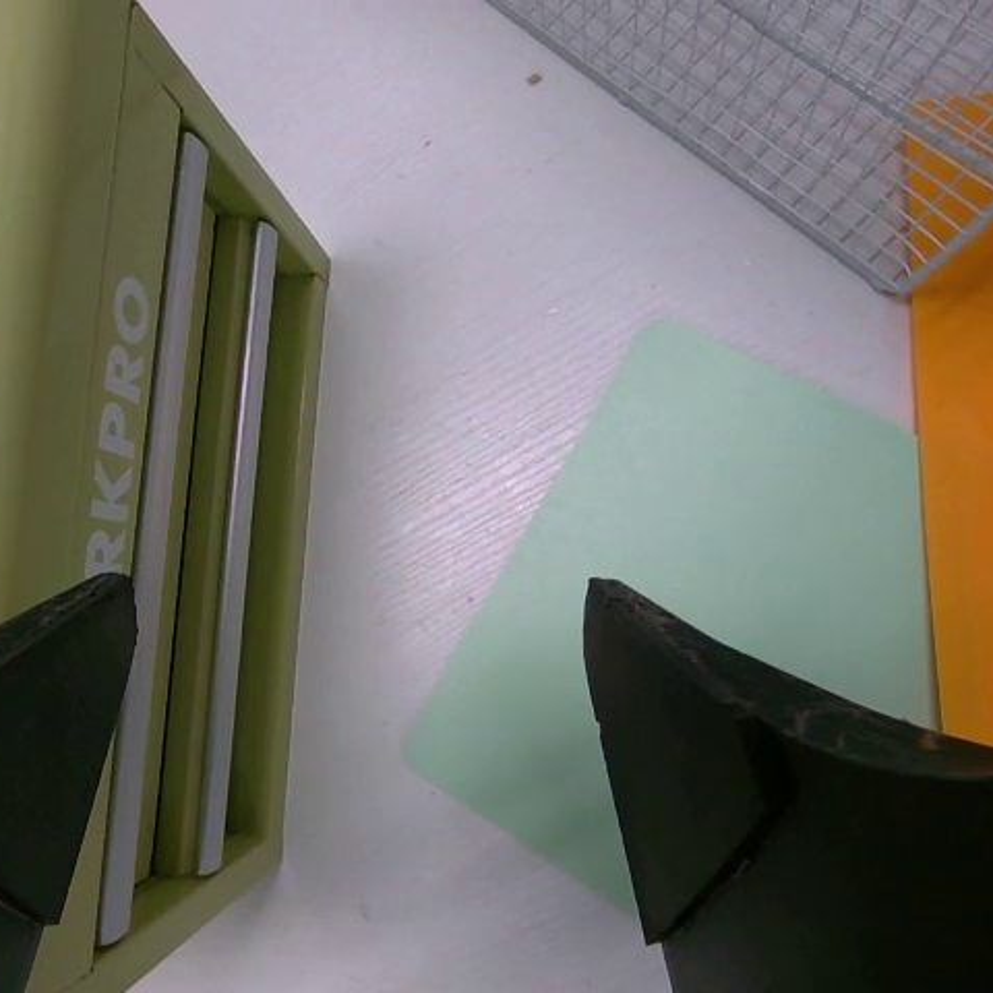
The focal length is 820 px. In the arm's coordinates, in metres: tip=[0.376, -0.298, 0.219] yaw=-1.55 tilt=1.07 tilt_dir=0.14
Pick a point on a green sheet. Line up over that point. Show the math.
Green sheet: at (745, 497)
Where the gripper would land: (474, 627)
Gap right in the picture: about 0.110 m
Gap up in the picture: about 0.052 m
Picture right, in the arm's axes = (cos(yaw), sin(yaw)) = (cos(-1.55), sin(-1.55)) = (0.021, -1.000)
Picture up, in the arm's axes = (-sin(yaw), cos(yaw)) = (1.000, 0.021)
Move = gap right * picture right + gap up * picture up = 0.110 * (0.021, -1.000) + 0.052 * (1.000, 0.021) = (0.054, -0.109) m
New position = tip + move = (0.376, -0.298) + (0.054, -0.109) = (0.430, -0.407) m
Distance to move = sqrt(0.054^2 + (-0.109)^2) = 0.122 m
Lined up before the move (within 0.02 m)? 0.122 >= 0.02, so no
